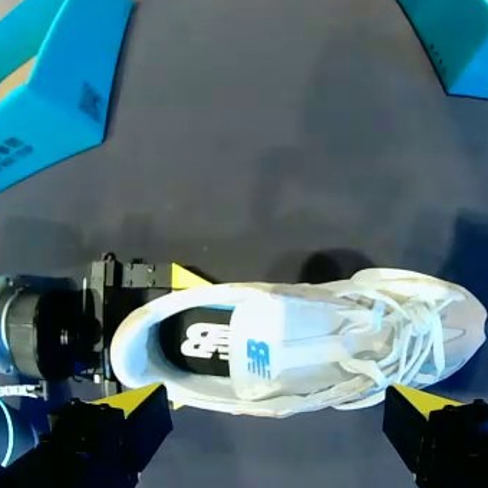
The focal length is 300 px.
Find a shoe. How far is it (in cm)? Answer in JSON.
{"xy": [253, 349], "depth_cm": 17.6}
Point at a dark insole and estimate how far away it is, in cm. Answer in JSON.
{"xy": [193, 335], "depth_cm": 23.1}
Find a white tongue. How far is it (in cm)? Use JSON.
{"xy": [289, 348], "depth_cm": 18.1}
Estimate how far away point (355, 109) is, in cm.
27.1
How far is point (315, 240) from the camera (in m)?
0.271
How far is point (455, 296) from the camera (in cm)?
20.1
